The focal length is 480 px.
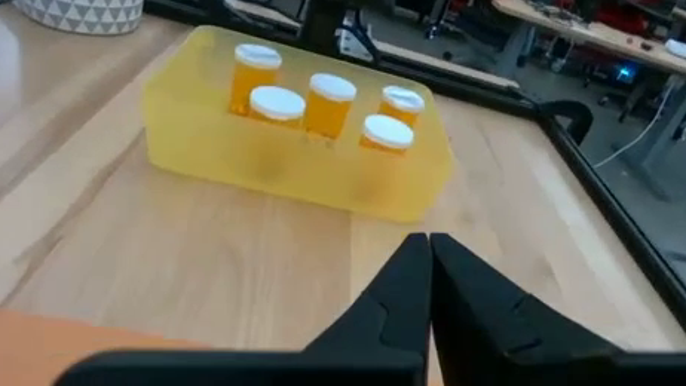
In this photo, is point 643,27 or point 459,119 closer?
point 459,119

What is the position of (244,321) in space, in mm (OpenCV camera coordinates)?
(-58, 77, 297)

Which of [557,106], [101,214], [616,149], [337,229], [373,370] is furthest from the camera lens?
[616,149]

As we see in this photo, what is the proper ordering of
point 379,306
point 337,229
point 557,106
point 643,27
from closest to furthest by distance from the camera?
point 379,306
point 337,229
point 557,106
point 643,27

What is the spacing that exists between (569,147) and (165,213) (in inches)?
20.96

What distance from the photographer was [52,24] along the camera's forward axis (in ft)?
1.77

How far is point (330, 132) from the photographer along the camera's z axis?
47.0 centimetres

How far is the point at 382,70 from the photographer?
69.8 cm

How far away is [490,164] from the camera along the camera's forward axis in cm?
56.7

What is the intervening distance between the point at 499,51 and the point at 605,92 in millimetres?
1553

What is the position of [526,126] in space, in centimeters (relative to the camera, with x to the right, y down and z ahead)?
(28.1, -10.1, 71.0)

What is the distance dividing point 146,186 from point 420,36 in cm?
392.3

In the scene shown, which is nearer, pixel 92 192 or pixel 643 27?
pixel 92 192

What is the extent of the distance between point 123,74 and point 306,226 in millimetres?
275

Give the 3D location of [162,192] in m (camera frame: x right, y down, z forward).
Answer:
(-0.135, -0.001, 0.373)

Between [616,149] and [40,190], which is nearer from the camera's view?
[40,190]

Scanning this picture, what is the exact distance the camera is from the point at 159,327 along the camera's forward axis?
0.917ft

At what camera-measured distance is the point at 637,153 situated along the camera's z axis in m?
3.05

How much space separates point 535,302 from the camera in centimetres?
7.0

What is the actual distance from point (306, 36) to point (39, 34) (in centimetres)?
31.1

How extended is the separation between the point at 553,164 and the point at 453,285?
23.66 inches

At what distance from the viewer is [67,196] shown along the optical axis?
1.126ft

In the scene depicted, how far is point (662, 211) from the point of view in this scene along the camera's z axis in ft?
8.70
